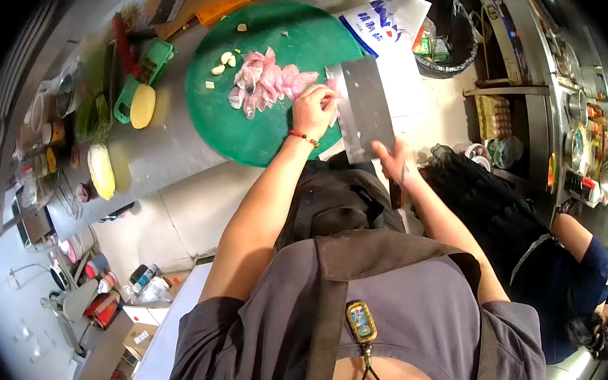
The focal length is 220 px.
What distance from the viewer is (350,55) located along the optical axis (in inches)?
16.94

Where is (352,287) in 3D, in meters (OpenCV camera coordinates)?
(0.043, 0.085, 0.178)

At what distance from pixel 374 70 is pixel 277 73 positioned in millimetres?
203

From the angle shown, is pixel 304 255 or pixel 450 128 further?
pixel 450 128

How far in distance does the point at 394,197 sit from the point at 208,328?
1.430 ft

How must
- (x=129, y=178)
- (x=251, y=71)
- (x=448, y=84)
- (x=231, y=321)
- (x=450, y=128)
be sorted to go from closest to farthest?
(x=231, y=321) → (x=251, y=71) → (x=129, y=178) → (x=448, y=84) → (x=450, y=128)

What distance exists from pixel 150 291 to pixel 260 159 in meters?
1.755

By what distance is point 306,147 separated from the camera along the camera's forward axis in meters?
0.397

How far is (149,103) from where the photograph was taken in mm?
448

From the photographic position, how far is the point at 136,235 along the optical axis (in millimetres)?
1540

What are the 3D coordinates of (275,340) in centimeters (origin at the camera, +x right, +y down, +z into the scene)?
(-2.4, 12.0, 14.8)

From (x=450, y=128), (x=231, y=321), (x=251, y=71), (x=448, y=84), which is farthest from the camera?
(x=450, y=128)

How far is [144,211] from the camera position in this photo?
1.488 metres

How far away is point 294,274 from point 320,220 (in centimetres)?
24.6

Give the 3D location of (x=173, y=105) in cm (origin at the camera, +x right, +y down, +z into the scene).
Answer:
(-35.5, -23.9, 50.2)

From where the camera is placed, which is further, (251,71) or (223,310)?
(251,71)

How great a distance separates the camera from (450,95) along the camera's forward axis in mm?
1301

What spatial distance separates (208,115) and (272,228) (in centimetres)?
31.4

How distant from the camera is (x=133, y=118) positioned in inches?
17.50

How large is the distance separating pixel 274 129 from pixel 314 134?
116 mm

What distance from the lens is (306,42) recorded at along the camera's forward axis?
0.420 metres

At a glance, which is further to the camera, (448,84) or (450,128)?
(450,128)

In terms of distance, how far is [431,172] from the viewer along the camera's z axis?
44.57 inches
